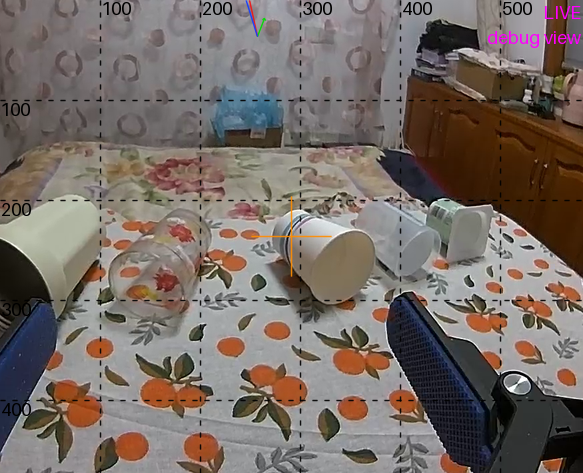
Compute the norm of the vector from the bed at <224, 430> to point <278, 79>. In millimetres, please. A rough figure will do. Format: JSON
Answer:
{"result_mm": 2152}
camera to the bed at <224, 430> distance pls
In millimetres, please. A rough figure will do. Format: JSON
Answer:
{"result_mm": 240}
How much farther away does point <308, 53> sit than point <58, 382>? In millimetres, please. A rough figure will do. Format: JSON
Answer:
{"result_mm": 1862}
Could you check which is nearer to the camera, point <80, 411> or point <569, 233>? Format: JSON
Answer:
{"result": "point <80, 411>"}
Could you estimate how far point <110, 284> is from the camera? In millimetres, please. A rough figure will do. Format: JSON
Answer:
{"result_mm": 346}
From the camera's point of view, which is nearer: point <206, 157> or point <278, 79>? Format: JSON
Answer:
{"result": "point <206, 157>"}
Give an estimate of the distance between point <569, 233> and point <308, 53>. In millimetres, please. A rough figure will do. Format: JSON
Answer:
{"result_mm": 1616}
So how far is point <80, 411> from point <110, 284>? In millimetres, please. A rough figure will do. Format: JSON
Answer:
{"result_mm": 143}
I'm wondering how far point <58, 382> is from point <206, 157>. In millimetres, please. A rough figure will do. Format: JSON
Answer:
{"result_mm": 1287}
